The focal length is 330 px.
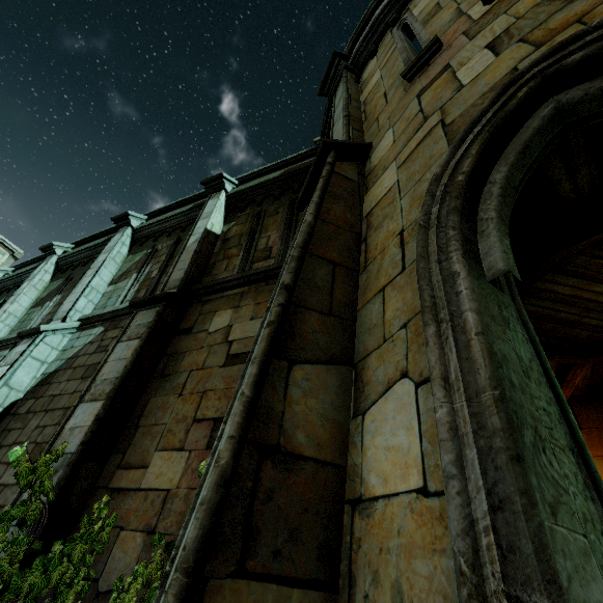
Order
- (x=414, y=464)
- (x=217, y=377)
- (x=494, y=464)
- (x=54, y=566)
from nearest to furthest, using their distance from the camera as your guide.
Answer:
(x=494, y=464) → (x=414, y=464) → (x=54, y=566) → (x=217, y=377)

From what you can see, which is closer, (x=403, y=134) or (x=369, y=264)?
(x=369, y=264)

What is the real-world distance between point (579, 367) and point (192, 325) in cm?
791

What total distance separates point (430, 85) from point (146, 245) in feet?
29.2

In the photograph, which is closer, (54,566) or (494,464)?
(494,464)

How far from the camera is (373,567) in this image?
1430 mm

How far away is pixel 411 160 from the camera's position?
9.88 ft

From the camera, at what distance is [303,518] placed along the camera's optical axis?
1.66 m

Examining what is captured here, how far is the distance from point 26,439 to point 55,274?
7793mm

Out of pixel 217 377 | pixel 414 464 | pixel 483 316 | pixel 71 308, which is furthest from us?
pixel 71 308

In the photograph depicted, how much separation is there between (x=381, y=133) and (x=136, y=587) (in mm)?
5582

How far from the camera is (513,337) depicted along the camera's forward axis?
1.66 metres

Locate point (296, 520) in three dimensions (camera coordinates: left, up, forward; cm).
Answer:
(2, -105, 164)

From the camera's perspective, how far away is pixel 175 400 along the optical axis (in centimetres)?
509

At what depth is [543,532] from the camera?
0.95 meters

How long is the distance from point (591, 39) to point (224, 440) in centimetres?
303

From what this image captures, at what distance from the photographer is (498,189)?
83.7 inches

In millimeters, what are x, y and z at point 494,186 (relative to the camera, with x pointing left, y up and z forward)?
(-1274, 764, 2161)

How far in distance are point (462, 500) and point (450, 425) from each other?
0.83 ft

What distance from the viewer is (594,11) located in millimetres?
2088

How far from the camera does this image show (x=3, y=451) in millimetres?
5894

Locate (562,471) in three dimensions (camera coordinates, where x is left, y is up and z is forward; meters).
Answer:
(-0.97, -0.63, 1.26)

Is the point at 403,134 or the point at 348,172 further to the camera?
the point at 348,172
